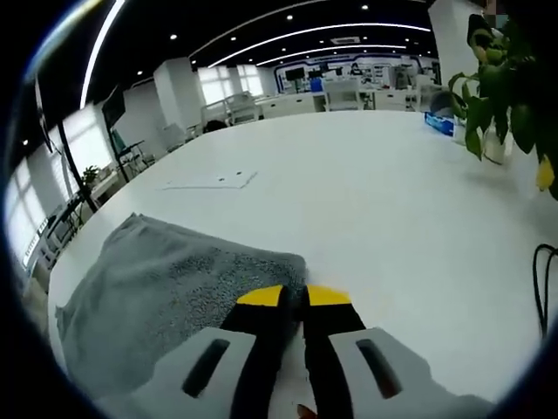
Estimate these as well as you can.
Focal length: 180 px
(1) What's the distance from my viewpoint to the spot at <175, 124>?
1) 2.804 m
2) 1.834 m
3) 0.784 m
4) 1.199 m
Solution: 1)
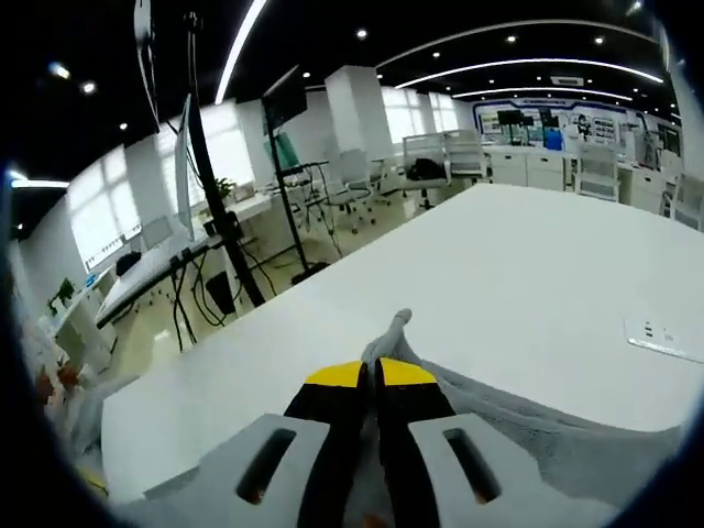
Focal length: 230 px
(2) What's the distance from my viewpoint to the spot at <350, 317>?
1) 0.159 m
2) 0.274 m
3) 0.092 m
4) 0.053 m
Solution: 2)
